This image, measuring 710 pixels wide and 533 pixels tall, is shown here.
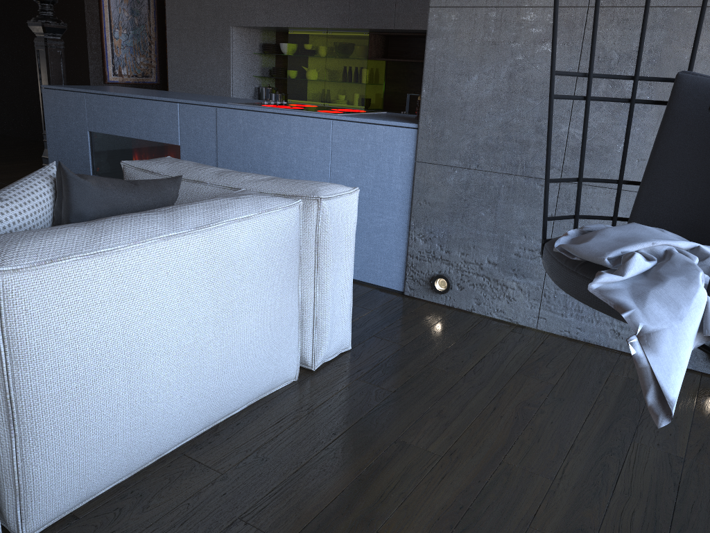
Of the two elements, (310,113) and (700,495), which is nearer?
(700,495)

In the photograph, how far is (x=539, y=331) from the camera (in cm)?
275

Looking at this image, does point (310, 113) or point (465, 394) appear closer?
point (465, 394)

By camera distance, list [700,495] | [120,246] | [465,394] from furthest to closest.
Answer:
[465,394] → [700,495] → [120,246]

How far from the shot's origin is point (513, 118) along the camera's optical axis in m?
2.60

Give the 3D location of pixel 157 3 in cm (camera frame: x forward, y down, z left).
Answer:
(745, -323, 239)

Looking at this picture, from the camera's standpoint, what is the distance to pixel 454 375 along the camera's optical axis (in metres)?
2.29

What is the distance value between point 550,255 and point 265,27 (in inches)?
210

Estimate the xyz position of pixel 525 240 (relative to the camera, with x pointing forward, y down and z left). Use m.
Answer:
(2.69, -0.13, -0.74)

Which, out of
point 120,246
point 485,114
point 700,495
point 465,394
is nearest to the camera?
point 120,246

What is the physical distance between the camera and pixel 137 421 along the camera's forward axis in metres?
1.53

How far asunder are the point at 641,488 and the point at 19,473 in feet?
5.19

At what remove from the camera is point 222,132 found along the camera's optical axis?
138 inches

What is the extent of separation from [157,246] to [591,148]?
1761mm

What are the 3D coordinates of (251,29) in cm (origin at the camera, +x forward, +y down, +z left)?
(643, -252, 108)

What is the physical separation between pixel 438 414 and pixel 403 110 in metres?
4.62

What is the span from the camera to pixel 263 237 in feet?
6.10

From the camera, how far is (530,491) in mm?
1671

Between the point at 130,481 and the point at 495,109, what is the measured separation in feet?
6.55

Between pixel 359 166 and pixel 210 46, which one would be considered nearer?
pixel 359 166

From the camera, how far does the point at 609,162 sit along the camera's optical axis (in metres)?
2.43

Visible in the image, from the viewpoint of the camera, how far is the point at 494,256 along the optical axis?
2.78 m

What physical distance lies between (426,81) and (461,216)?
63 centimetres
